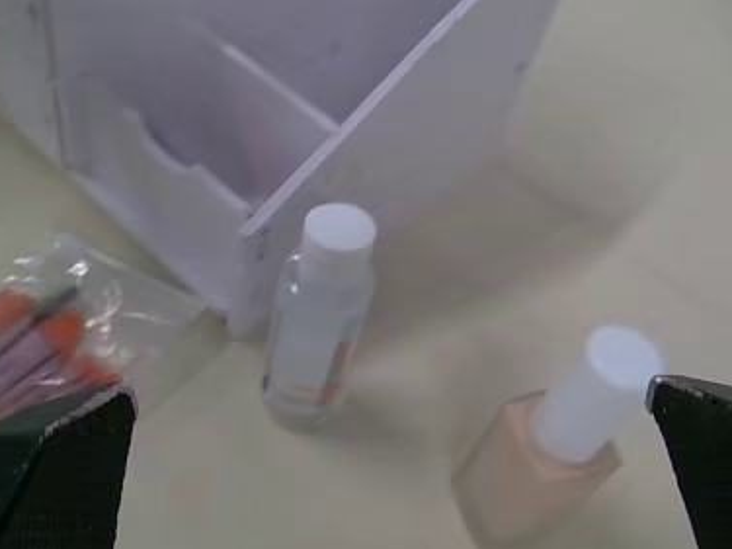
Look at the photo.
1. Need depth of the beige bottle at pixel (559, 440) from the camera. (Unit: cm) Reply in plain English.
From the lens, the beige bottle at pixel (559, 440) is about 24.2 centimeters away.
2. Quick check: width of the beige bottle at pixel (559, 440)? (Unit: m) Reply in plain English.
The real-world width of the beige bottle at pixel (559, 440) is close to 0.037 meters.
